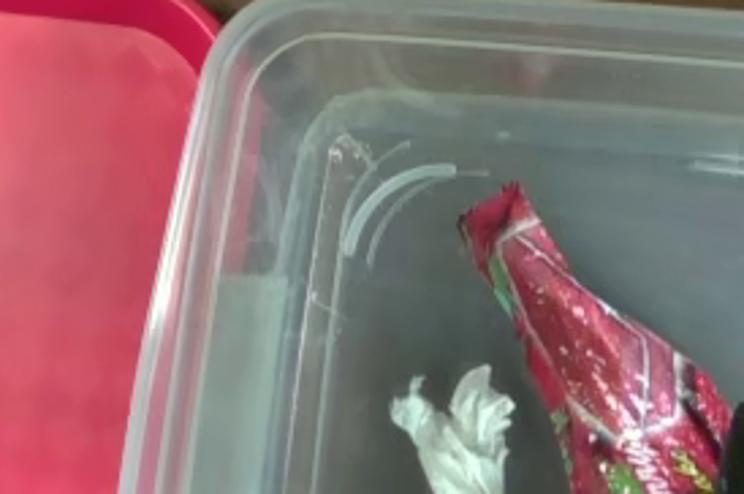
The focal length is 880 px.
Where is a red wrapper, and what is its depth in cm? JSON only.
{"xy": [639, 408], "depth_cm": 21.3}
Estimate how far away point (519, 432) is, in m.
0.23
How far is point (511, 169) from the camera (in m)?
0.24
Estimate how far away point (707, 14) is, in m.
0.15
